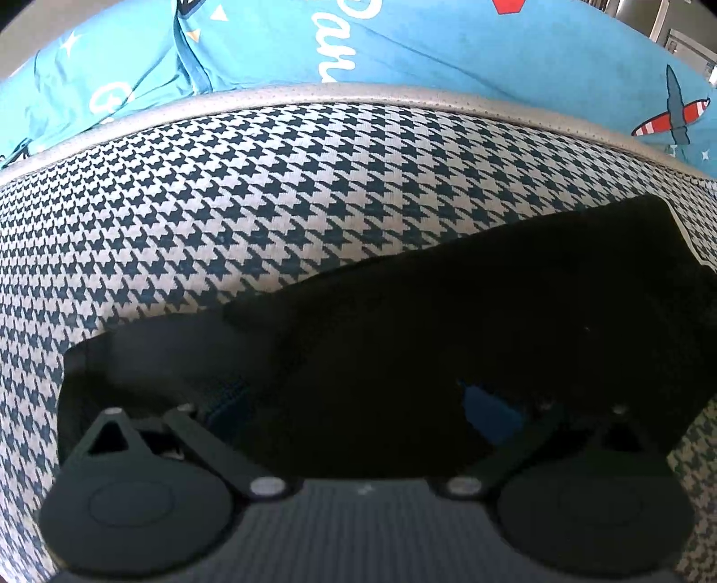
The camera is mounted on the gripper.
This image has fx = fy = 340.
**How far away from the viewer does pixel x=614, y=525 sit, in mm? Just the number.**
39

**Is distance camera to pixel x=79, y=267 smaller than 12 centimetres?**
No

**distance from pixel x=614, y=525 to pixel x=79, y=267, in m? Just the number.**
0.356

